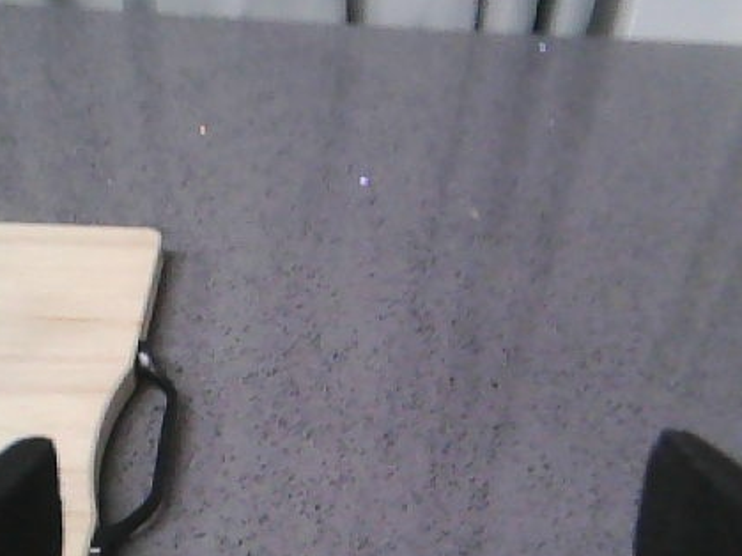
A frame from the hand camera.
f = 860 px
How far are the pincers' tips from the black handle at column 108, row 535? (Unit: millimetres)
Measured at the fingertips, my distance to the black handle at column 108, row 535 is 230 millimetres.

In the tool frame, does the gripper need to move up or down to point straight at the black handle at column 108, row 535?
To aim directly at the black handle at column 108, row 535, the end effector must shift, in its own frame, down.

